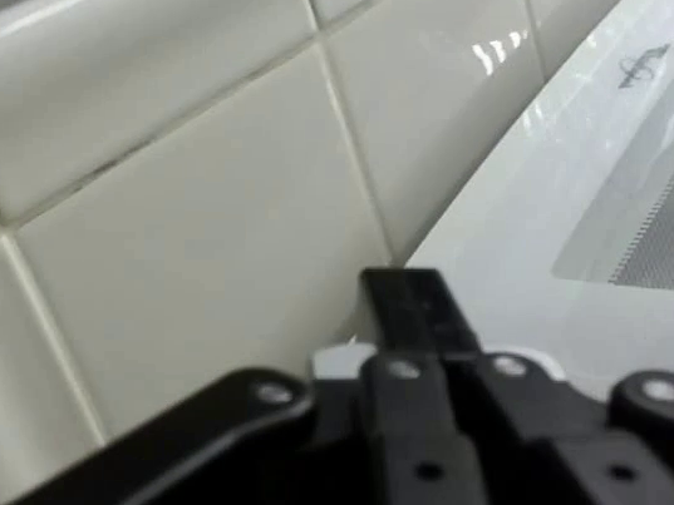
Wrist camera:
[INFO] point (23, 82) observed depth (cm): 24
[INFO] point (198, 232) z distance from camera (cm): 30
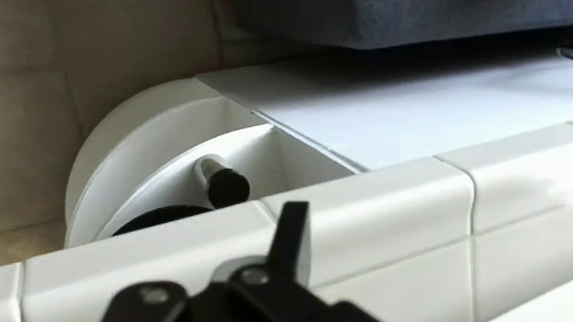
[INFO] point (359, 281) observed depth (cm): 40
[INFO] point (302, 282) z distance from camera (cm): 14
